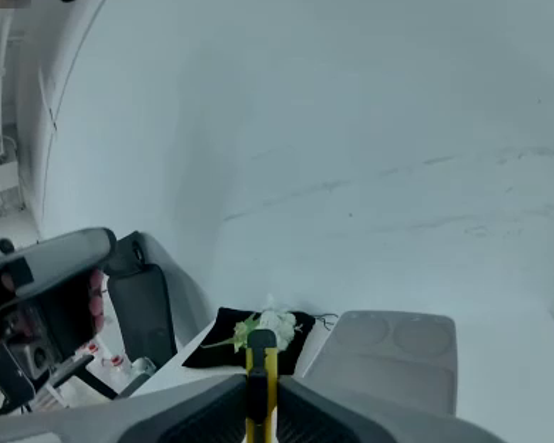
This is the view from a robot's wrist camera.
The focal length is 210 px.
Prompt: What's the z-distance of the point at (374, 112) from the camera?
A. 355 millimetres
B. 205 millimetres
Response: A.

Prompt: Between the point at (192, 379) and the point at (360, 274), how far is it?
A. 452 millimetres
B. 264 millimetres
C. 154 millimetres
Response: A.

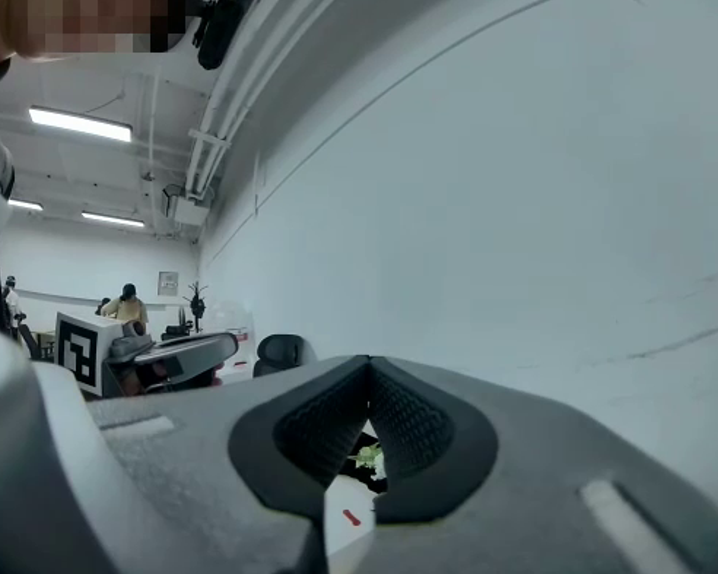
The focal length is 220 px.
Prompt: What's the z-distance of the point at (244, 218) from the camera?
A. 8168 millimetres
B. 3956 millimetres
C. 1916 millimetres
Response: C.

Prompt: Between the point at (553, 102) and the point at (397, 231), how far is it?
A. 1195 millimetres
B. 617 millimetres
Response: B.

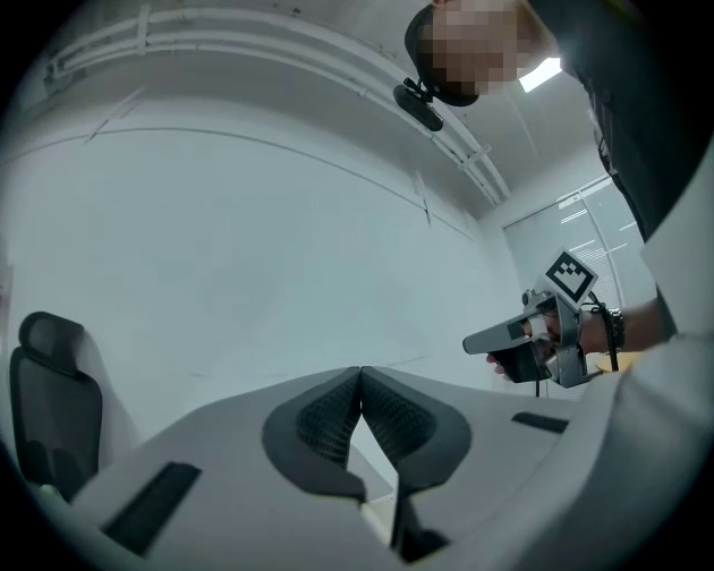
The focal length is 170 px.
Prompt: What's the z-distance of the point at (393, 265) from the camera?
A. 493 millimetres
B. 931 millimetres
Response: B.

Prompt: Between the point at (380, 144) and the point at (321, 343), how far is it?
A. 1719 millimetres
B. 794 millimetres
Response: A.

